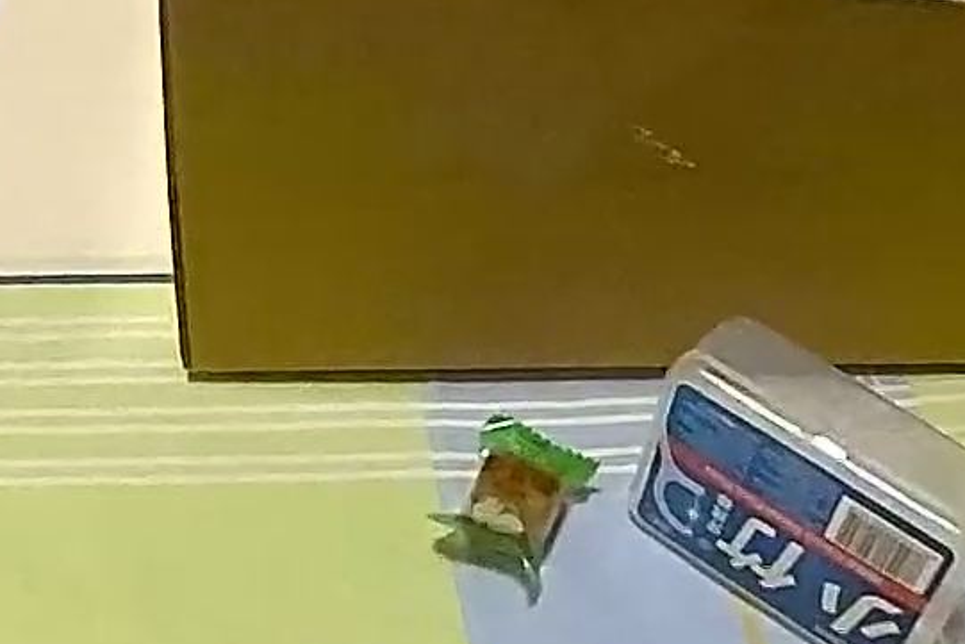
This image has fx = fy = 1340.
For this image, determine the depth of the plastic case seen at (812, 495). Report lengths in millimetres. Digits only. 294
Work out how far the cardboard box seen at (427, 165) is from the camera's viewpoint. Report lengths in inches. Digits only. 12.1
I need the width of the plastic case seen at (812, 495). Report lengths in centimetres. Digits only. 8.2
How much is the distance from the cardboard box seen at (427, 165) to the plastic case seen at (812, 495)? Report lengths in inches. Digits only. 4.6
